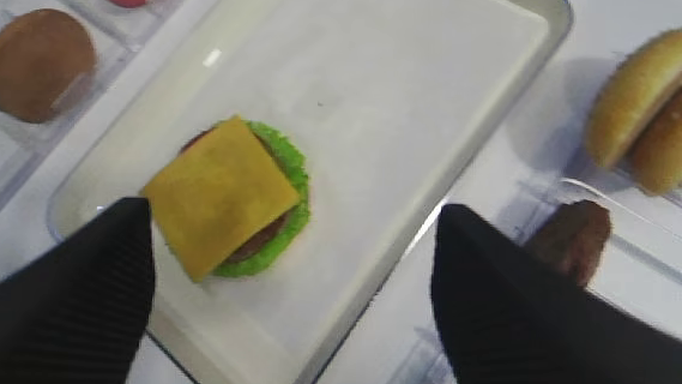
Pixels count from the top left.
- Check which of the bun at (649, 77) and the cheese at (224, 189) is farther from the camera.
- the cheese
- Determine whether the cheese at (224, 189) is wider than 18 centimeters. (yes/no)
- no
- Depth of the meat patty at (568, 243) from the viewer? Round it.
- 12 inches
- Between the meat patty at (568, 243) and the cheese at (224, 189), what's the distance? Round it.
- 9 inches
